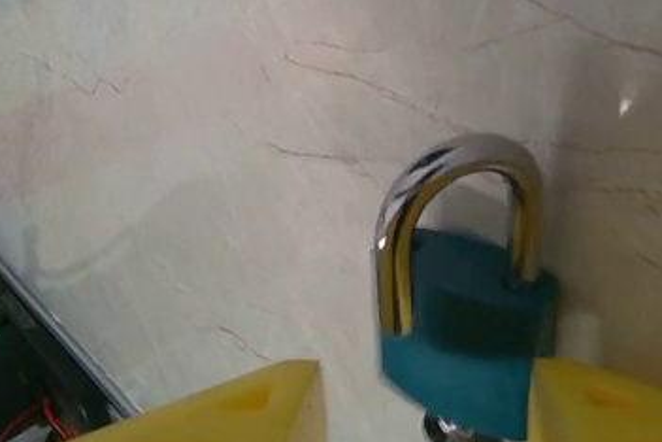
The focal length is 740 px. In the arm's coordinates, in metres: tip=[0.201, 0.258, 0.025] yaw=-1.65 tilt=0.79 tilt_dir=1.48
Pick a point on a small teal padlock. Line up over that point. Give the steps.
Small teal padlock: pixel (466, 305)
Where the gripper would land: (438, 387)
Offset right in the picture: about 0.001 m
Offset up in the picture: about 0.012 m
Picture right, in the arm's axes = (cos(yaw), sin(yaw)) = (cos(-1.65), sin(-1.65)) = (-0.079, -0.997)
Picture up, in the arm's axes = (-sin(yaw), cos(yaw)) = (0.997, -0.079)
Move = offset right * picture right + offset up * picture up = 0.001 * (-0.079, -0.997) + 0.012 * (0.997, -0.079) = (0.012, -0.002) m
Target = tip + move = (0.201, 0.258) + (0.012, -0.002) = (0.213, 0.256) m
Length of the move = sqrt(0.012^2 + (-0.002)^2) = 0.012 m
Lined up before the move (within 0.02 m)? 0.012 < 0.02, so yes
